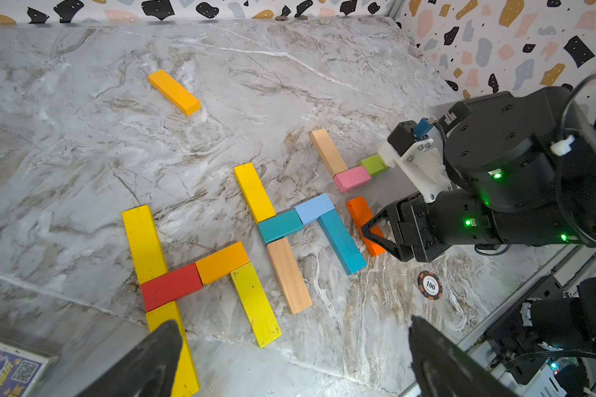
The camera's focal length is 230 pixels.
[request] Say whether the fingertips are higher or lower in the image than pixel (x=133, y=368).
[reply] Higher
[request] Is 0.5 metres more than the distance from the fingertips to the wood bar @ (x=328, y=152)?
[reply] Yep
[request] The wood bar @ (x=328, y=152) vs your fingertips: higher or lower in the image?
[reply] Higher
